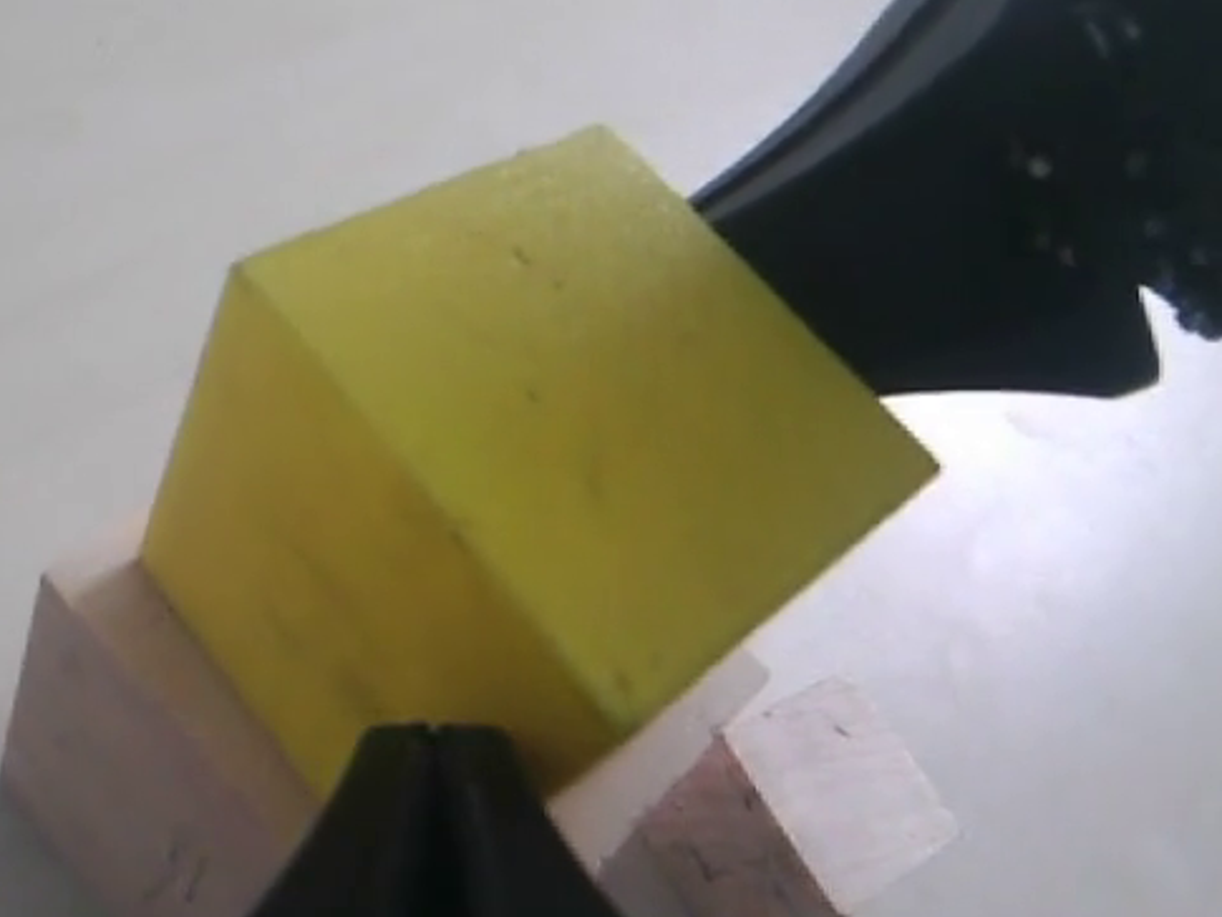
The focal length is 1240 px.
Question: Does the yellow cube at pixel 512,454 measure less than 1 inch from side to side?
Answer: No

